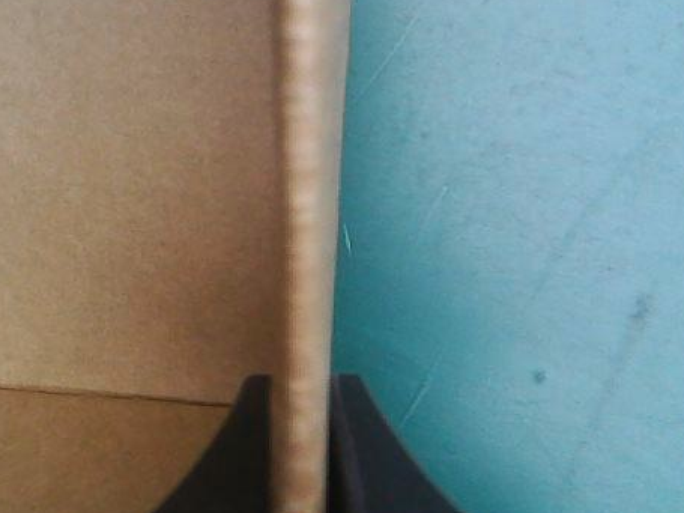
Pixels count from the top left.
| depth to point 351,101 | 24.3 centimetres |
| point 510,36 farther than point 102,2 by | 7.9 centimetres |
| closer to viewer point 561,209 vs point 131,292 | Point 131,292 |
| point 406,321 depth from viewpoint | 24.5 centimetres |
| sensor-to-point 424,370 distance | 24.5 centimetres |
